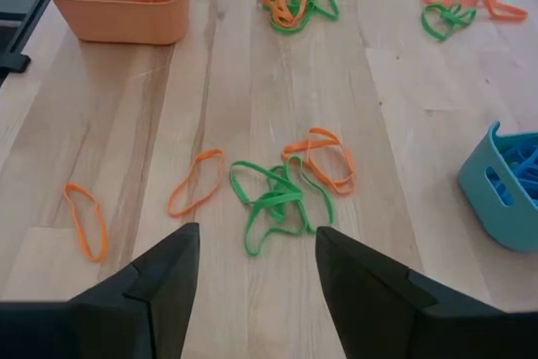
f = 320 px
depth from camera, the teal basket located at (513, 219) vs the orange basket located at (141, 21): closer
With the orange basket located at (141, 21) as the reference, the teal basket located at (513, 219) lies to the right in the picture.
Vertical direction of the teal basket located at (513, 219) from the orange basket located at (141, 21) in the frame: down
